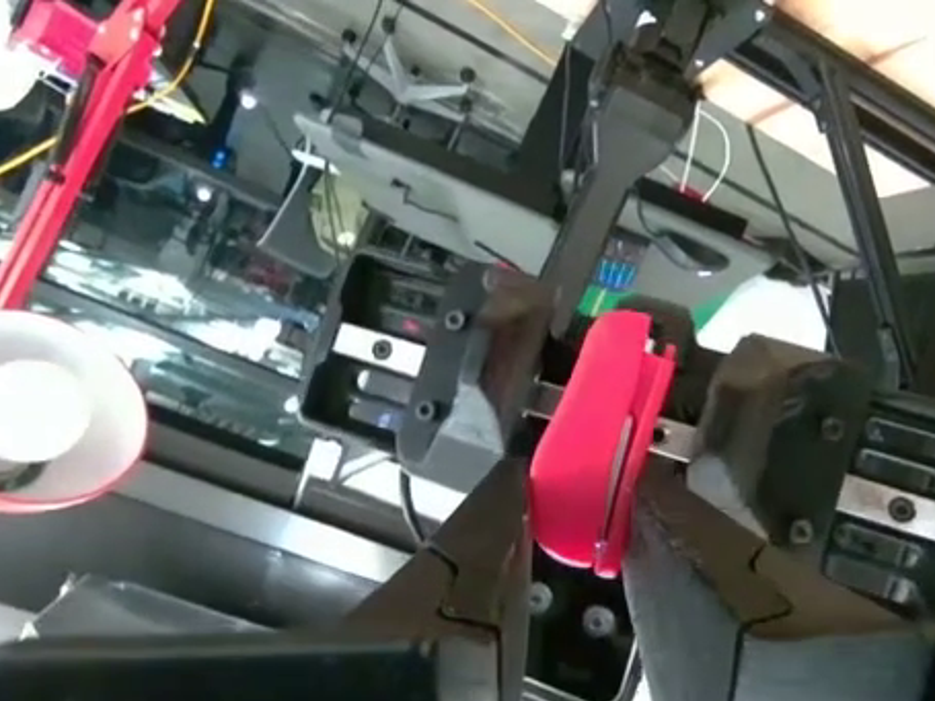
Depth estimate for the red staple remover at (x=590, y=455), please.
100 millimetres
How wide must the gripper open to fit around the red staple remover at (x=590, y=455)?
16 millimetres
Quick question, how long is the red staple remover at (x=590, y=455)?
41 millimetres
